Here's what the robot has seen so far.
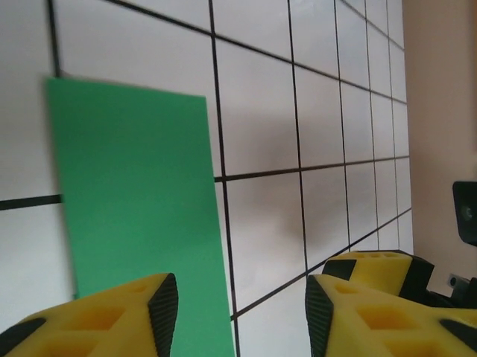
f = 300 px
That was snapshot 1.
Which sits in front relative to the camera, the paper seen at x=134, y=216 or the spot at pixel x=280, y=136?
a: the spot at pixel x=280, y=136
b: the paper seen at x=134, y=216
b: the paper seen at x=134, y=216
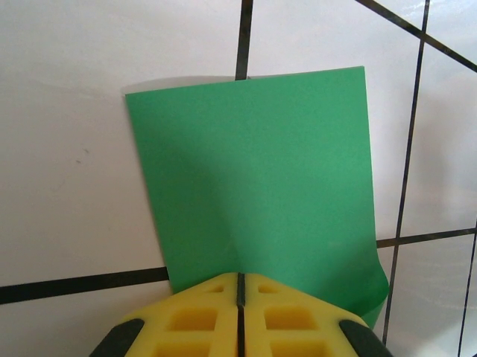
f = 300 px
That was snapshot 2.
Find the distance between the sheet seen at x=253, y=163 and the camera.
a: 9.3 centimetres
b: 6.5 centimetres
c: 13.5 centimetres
a: 9.3 centimetres
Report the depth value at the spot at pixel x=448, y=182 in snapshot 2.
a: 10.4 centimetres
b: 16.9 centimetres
b: 16.9 centimetres
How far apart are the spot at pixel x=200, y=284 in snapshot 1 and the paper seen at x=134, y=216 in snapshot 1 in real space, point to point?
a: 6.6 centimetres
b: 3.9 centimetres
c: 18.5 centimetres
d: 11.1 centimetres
a: 6.6 centimetres
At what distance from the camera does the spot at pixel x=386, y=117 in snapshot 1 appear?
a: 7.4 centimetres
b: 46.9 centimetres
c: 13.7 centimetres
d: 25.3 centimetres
b: 46.9 centimetres
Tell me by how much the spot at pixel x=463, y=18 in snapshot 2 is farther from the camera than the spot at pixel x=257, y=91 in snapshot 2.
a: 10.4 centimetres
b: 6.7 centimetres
b: 6.7 centimetres
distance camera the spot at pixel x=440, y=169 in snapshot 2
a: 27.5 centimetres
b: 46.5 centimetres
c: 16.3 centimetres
c: 16.3 centimetres
